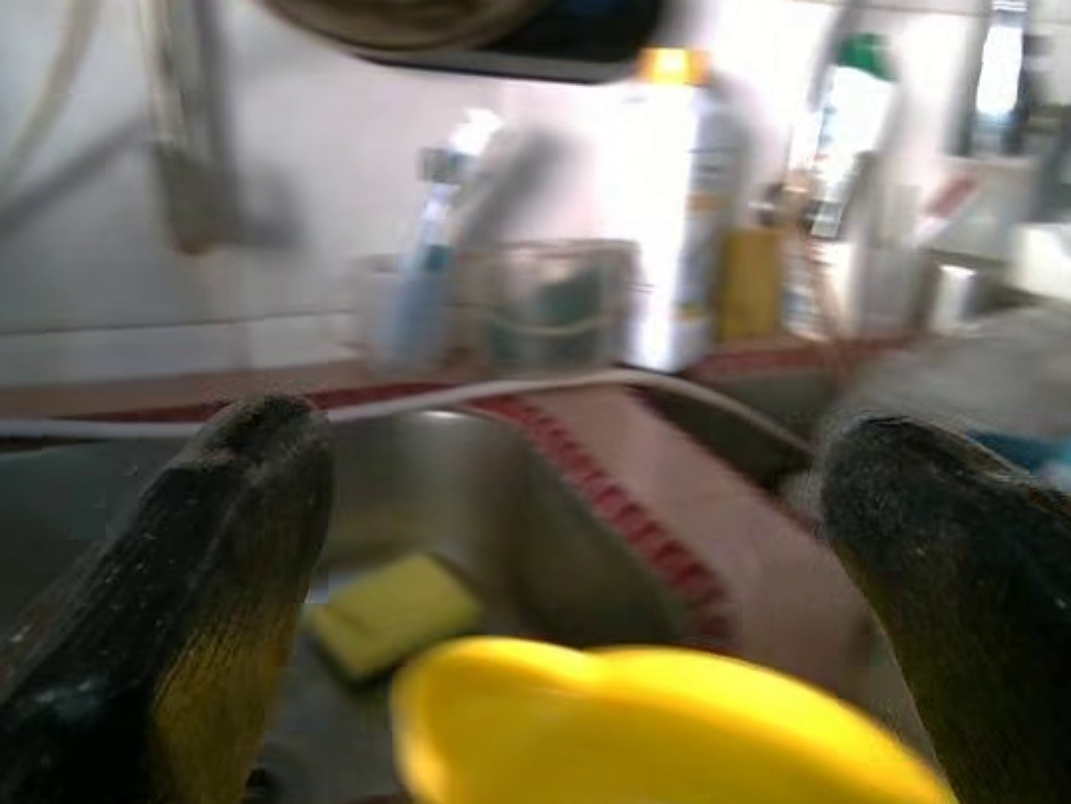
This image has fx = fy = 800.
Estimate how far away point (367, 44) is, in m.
0.516
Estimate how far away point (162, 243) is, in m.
0.536
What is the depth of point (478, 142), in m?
0.515
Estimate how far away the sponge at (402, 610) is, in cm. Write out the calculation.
True size ≈ 9.9 cm
Edges: (324, 648), (461, 583)
Apparent size = √((461 - 324)² + (648 - 583)²) = 152 px
Depth = focal length × true size / apparent size = 800 × 9.9 / 152 = 52.1 cm
